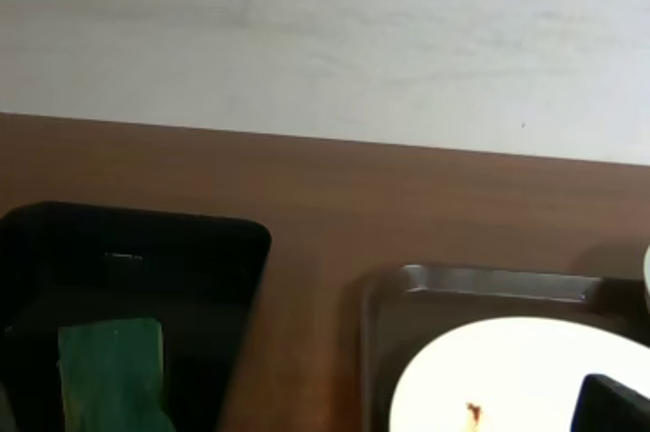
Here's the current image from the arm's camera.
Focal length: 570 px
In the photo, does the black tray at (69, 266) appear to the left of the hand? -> Yep
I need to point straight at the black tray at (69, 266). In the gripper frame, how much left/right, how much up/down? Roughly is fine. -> Left: 16 centimetres, down: 14 centimetres
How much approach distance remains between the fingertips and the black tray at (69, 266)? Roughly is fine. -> 28 centimetres
